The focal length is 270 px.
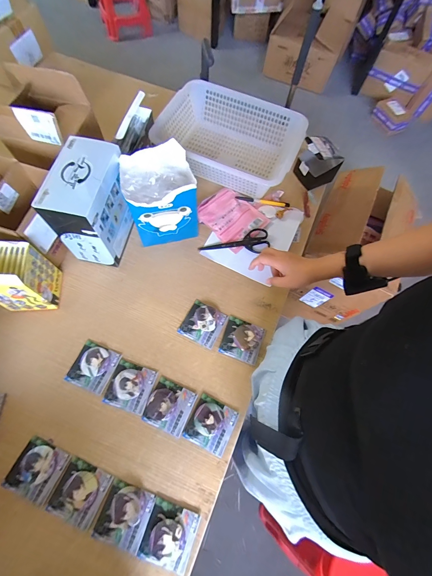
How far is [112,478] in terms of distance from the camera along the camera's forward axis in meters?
0.481

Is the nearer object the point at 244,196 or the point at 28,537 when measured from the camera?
the point at 28,537

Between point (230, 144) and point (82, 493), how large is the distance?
0.891 meters

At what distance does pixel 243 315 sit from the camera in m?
0.607

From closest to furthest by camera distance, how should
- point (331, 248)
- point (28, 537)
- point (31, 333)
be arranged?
point (28, 537) < point (31, 333) < point (331, 248)

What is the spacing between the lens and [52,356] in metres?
0.560

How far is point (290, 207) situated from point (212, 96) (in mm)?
383

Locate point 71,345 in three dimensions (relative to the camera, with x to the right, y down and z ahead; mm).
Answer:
(-303, 120, 566)

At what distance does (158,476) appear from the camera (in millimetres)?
488

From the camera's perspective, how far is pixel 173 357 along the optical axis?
22.37 inches

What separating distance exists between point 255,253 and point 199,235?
145 mm

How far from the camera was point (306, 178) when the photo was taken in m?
0.730

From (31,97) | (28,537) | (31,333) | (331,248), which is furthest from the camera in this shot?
(331,248)

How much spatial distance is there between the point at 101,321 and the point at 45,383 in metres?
0.157

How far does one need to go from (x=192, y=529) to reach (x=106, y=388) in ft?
0.935

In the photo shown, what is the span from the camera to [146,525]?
455mm

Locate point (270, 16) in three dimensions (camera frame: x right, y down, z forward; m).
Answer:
(0.409, -2.054, 2.044)

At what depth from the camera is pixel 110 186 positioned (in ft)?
1.716

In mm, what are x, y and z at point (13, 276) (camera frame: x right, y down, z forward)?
(-345, -20, 460)

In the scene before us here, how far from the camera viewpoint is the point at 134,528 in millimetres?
451

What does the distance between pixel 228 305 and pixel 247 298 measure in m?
0.048

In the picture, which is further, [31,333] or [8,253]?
[31,333]

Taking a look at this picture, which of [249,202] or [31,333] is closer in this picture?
[31,333]
